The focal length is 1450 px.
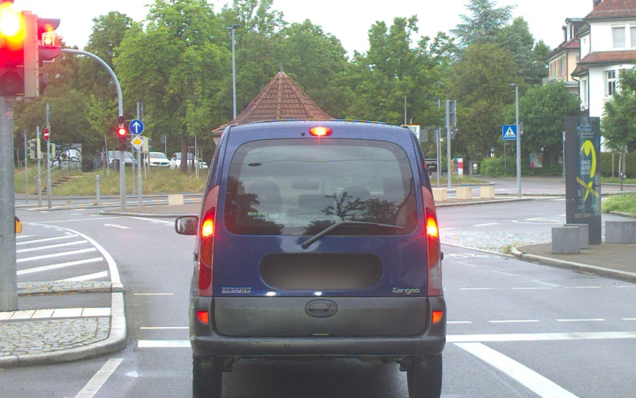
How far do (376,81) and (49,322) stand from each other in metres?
64.8

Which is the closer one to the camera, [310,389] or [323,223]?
[323,223]

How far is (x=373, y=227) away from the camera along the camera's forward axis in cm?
903

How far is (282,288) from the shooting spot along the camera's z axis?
8.78m

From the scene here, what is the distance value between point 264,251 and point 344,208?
0.55 meters

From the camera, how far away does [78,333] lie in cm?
1282

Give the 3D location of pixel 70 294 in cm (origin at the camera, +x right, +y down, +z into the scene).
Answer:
(-305, 117, 1793)

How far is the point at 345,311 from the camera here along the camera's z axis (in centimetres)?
876

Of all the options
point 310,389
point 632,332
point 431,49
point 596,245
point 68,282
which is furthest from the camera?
point 431,49

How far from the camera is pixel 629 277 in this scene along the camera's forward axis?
2052cm

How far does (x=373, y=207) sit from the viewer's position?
29.9 ft

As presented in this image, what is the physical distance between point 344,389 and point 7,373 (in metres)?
3.38

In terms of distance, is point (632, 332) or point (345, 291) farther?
point (632, 332)

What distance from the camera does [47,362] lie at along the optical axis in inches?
448

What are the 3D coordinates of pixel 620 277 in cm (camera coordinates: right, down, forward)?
(436, 113, 2083)

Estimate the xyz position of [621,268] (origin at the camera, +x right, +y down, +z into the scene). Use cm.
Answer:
(451, 103, 2145)

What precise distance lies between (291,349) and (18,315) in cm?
742

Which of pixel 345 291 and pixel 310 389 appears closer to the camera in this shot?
pixel 345 291

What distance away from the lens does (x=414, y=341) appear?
8.80 meters

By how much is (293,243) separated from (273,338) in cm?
58

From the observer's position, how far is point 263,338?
8.77 metres

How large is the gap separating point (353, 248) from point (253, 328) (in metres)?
0.79

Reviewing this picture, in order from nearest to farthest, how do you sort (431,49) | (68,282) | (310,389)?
(310,389) < (68,282) < (431,49)
